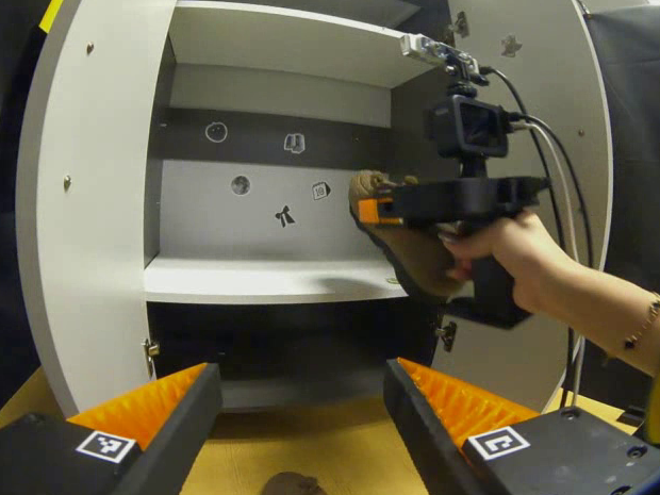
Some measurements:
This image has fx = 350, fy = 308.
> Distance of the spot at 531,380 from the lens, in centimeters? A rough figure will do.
The spot at 531,380 sits about 36 cm away.
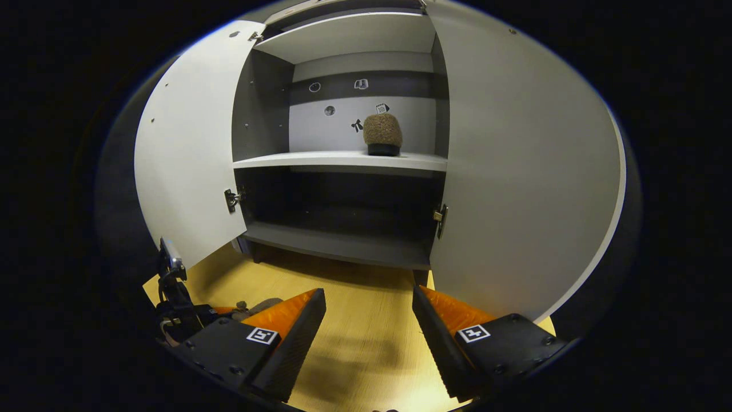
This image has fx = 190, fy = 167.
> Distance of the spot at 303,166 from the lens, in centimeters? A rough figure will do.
The spot at 303,166 sits about 59 cm away.
